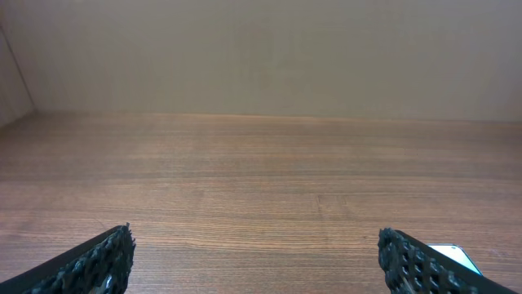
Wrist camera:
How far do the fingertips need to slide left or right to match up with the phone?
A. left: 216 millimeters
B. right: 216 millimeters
B.
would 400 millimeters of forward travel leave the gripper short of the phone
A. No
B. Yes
A.
